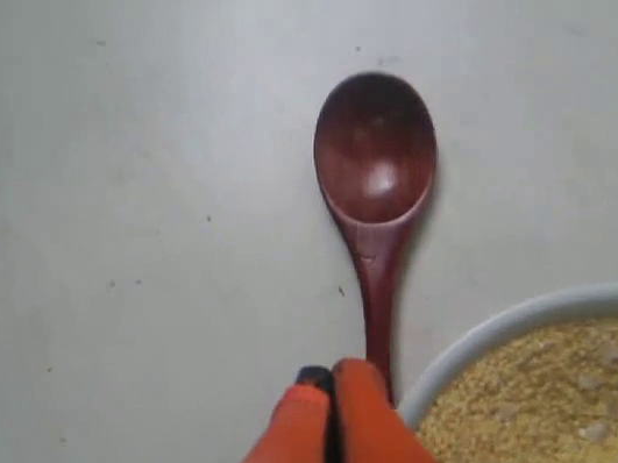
how far is the spoon off the gripper centerline, left or right?
1.5 centimeters to the right
What's the approach distance from the fingertips to the grain?
(A) 3.9 centimeters
(B) 7.1 centimeters
(A) 3.9 centimeters
What's the left-right separation from the fingertips to the grain?
(A) 7.1 centimeters to the right
(B) 7.1 centimeters to the left
(A) 7.1 centimeters to the right
Based on the hand-eye camera, up or down to aim at the grain?
(A) down
(B) up
(A) down
What is the forward (approach-axis) distance from the jaw tips to the spoon?
(A) 6.2 centimeters
(B) 4.1 centimeters
(C) 9.6 centimeters
(D) 14.8 centimeters
(C) 9.6 centimeters
